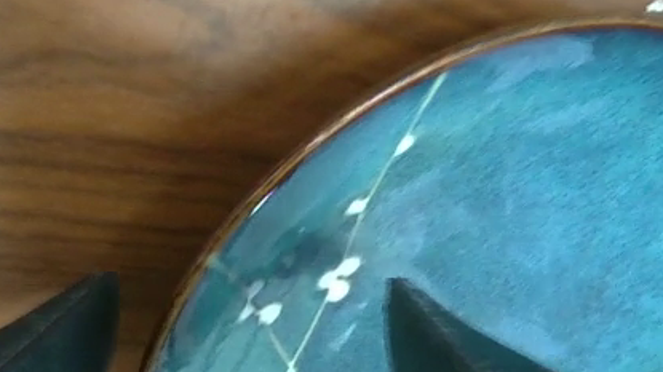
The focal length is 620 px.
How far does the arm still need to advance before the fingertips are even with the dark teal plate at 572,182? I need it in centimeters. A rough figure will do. roughly 4 centimeters
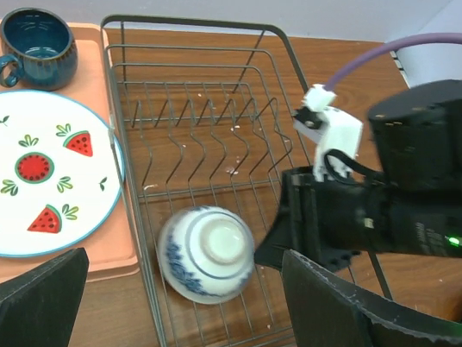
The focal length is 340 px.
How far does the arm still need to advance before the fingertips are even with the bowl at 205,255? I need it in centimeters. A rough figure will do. roughly 12 centimeters
